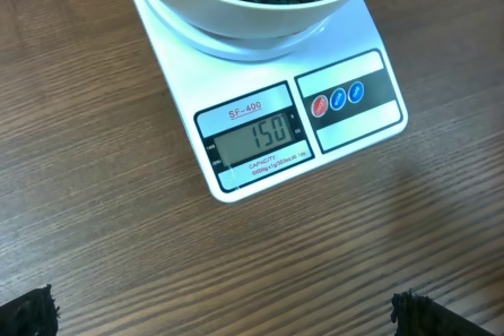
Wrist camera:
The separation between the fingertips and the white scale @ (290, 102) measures 17.6 cm.
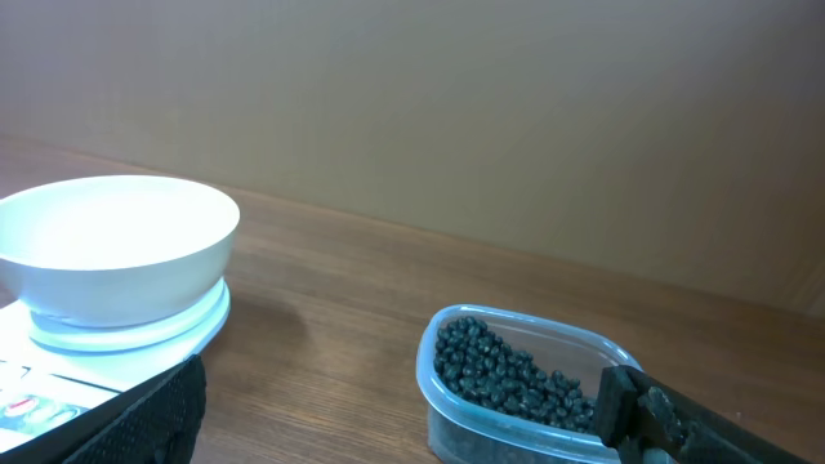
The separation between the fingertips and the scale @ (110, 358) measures 29.3 cm.
